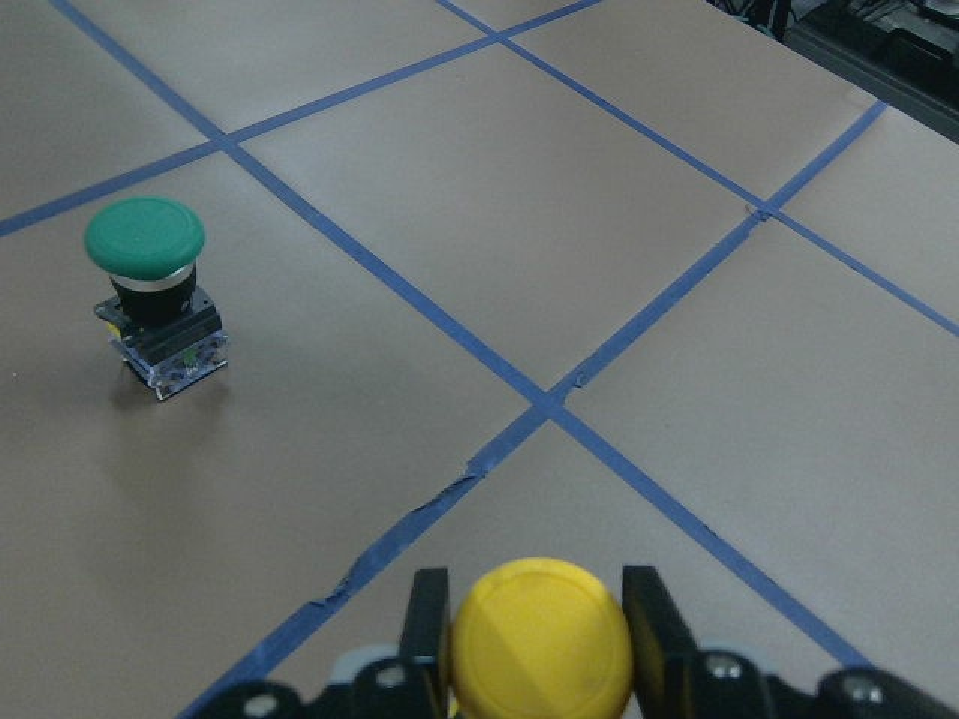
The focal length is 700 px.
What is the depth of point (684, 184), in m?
0.45
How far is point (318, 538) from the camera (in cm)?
26.6
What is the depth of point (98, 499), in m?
0.26
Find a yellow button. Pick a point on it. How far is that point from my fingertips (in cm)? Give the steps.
Where the fingertips would meet: at (533, 610), depth ≈ 16.0 cm
Yellow button: at (541, 632), depth ≈ 12.9 cm
Ahead = object depth − fingertip depth = 12.9 − 16.0 = -3.1 cm
Right of the fingertips ≈ -0.1 cm
Down from the fingertips ≈ -0.7 cm
Straight-line distance = √(ahead² + right² + down²) = √((-3.1)² + (-0.1)² + (-0.7)²) = 3.2 cm
